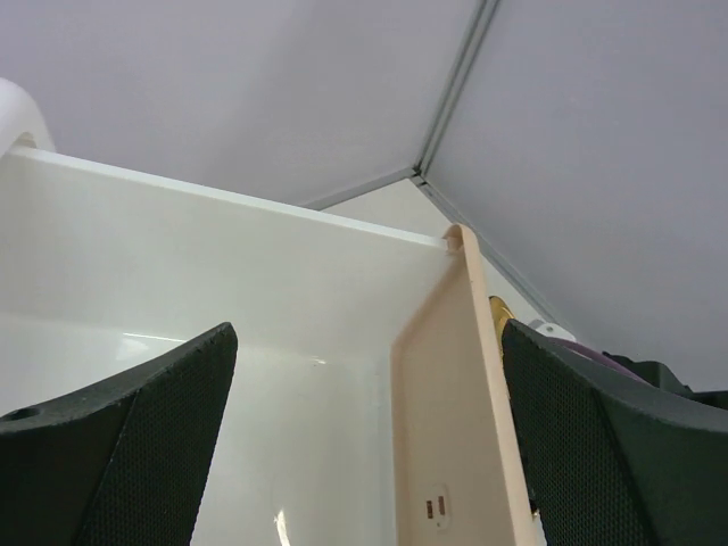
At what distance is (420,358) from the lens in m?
0.35

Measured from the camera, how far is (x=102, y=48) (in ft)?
1.51

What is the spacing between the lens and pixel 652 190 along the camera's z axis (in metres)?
0.68

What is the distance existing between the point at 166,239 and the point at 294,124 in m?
0.48

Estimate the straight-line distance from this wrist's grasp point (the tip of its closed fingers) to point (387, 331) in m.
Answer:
0.24

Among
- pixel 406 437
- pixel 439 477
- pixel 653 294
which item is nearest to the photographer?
pixel 439 477

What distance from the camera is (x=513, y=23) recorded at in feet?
2.43

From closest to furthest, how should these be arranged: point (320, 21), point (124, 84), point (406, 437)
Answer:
1. point (406, 437)
2. point (124, 84)
3. point (320, 21)

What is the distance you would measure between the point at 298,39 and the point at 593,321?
2.338 feet

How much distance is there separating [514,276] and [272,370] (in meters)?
0.63

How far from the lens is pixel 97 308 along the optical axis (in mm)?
331

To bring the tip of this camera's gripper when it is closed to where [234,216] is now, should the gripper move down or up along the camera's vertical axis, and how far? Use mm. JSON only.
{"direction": "up", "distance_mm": 54}

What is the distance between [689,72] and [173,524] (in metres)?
0.75

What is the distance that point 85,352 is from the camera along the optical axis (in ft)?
1.10

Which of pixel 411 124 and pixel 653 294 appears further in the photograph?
pixel 411 124

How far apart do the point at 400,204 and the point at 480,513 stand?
0.76 metres

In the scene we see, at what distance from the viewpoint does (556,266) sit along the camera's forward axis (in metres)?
0.87

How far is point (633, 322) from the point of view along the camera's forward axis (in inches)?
31.02

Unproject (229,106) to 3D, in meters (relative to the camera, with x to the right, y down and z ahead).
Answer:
(-0.194, -0.231, 0.609)

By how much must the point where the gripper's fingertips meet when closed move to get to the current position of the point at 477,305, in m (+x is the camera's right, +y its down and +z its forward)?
(0.065, 0.000, 0.116)

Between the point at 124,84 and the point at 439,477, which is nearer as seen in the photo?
the point at 439,477

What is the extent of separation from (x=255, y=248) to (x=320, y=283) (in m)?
0.06

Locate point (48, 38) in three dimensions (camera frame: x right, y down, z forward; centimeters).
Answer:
(-31.2, -22.9, 42.7)

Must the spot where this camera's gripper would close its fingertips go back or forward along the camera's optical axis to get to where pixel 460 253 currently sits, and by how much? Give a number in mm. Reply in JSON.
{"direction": "forward", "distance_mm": 145}

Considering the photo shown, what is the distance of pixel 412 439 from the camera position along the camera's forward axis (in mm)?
339

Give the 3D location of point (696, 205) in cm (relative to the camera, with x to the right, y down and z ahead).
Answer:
(47.3, -10.0, 63.9)
